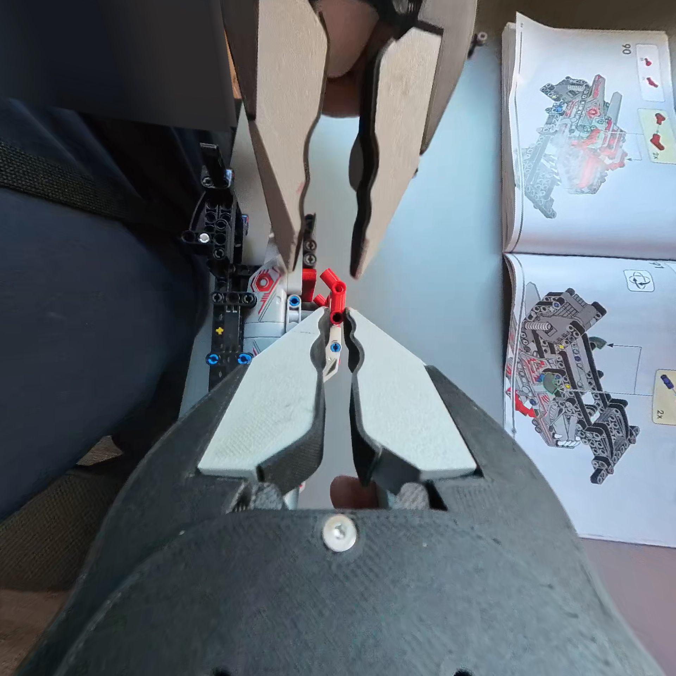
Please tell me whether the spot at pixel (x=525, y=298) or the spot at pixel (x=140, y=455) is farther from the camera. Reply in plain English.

Of the spot at pixel (x=525, y=298) and the spot at pixel (x=140, y=455), the more remote from the camera is the spot at pixel (x=140, y=455).

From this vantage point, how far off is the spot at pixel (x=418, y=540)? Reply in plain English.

The depth of the spot at pixel (x=418, y=540) is 4.9 cm.

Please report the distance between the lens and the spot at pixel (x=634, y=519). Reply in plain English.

The distance from the camera to the spot at pixel (x=634, y=519) is 18.2 cm.

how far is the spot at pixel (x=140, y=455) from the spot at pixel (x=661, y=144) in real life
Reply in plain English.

A string stretched from the spot at pixel (x=661, y=144) to the spot at pixel (x=140, y=455) would measure 49.8 cm.

